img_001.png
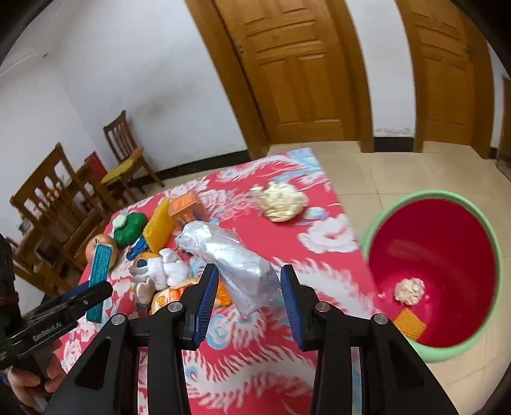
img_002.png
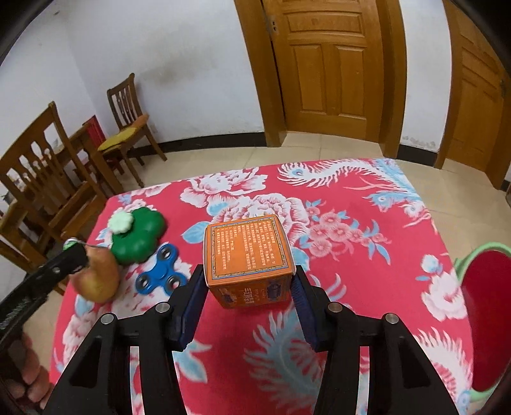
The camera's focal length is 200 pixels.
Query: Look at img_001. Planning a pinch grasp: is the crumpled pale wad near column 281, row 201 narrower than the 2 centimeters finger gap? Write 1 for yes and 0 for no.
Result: 0
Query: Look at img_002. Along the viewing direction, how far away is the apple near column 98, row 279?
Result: Looks like 16.1 centimeters.
